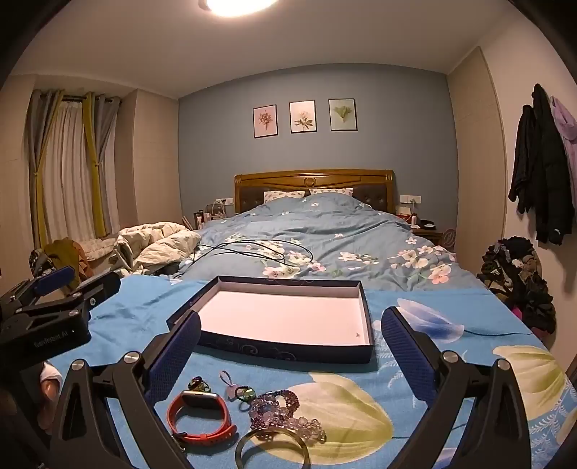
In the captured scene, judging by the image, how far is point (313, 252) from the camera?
1055mm

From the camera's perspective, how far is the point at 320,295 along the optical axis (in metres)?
0.423

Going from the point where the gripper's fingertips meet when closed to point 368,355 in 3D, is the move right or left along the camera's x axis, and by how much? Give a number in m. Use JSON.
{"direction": "right", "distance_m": 0.096}

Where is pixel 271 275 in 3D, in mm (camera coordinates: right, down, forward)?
(-60, 81, 714)

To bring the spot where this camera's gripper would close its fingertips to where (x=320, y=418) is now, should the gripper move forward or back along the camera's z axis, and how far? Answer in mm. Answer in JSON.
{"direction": "forward", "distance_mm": 45}

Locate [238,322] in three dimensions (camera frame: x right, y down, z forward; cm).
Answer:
(-8.6, 12.1, 35.0)

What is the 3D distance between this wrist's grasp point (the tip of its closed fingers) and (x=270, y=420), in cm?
14.2

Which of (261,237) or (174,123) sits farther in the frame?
(174,123)

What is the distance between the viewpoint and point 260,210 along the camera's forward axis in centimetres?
213.6

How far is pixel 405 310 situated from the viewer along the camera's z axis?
1.132 ft

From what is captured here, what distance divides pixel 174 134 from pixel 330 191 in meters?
2.353

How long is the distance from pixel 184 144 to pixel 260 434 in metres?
3.336

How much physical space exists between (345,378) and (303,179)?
2318mm

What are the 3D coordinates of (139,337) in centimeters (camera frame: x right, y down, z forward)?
(-25.5, 14.8, 28.9)

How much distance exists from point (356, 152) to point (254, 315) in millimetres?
2314

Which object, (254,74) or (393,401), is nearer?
(393,401)

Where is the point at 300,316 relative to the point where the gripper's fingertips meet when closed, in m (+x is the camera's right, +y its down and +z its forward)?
(0.017, 0.075, 0.234)

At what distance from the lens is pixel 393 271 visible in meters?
0.750

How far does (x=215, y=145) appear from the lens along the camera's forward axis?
2.548 m

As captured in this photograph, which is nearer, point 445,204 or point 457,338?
point 457,338

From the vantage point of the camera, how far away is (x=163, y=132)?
7.623 feet

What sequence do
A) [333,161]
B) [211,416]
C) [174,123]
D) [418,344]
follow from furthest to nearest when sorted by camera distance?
[174,123] > [333,161] > [211,416] > [418,344]

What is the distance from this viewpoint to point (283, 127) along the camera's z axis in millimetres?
2296

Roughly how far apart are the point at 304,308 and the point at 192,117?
126.44 inches

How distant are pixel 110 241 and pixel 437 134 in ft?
12.658

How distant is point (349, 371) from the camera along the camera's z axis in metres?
0.235

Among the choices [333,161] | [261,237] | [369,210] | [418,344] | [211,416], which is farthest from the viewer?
[333,161]
